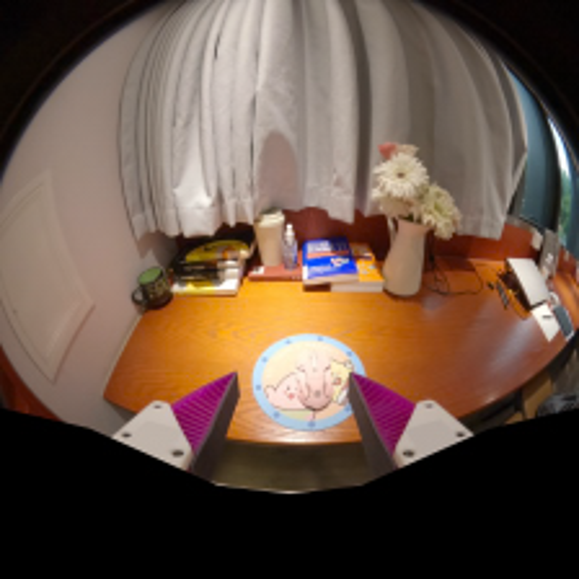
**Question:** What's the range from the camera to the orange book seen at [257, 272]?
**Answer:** ~65.8 centimeters.

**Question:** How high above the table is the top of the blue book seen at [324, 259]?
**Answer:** ~6.1 centimeters.

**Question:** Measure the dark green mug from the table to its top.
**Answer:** ~9.9 centimeters.

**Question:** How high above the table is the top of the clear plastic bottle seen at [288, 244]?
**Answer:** ~14.0 centimeters.

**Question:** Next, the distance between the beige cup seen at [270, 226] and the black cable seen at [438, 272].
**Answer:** ~57.3 centimeters.

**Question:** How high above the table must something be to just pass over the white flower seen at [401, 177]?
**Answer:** ~35.7 centimeters.

